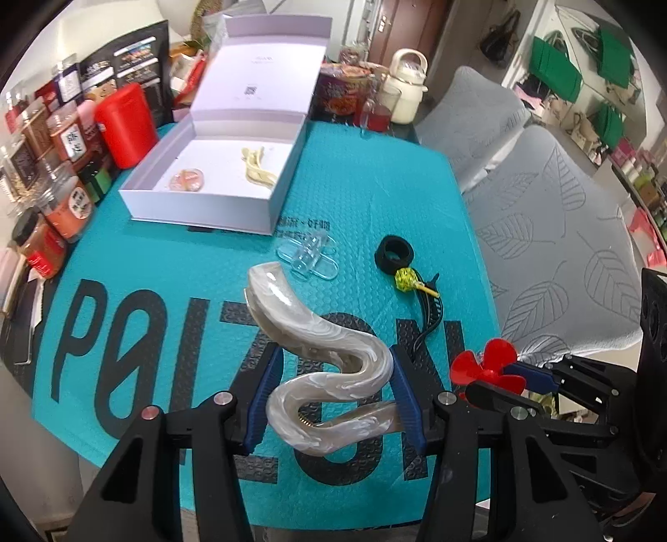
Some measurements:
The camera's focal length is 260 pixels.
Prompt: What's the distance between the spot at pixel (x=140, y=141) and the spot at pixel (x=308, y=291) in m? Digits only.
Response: 0.419

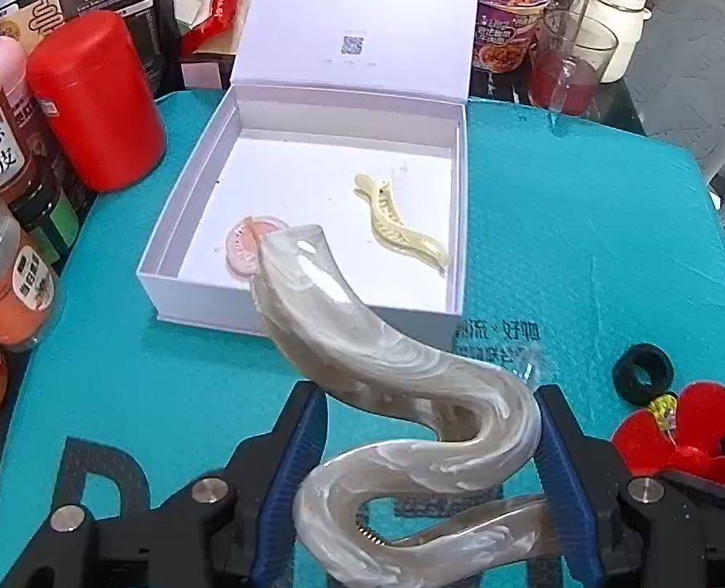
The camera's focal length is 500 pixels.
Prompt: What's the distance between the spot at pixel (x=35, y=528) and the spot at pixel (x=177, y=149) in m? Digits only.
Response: 0.369

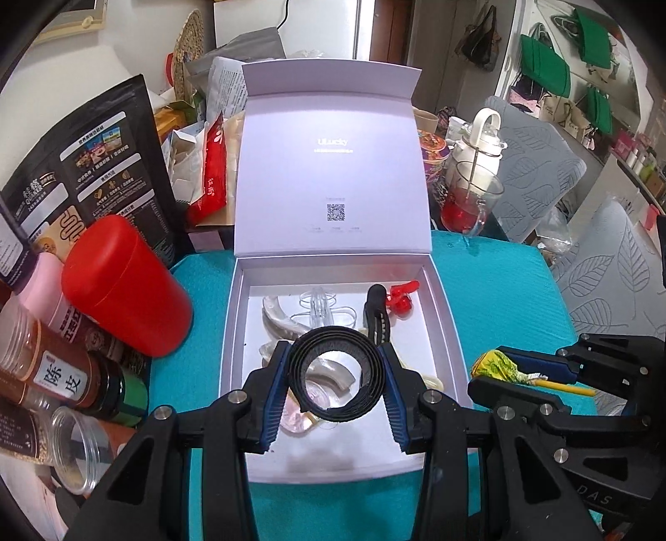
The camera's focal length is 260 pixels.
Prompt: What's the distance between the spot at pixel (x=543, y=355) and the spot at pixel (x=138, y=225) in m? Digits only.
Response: 0.384

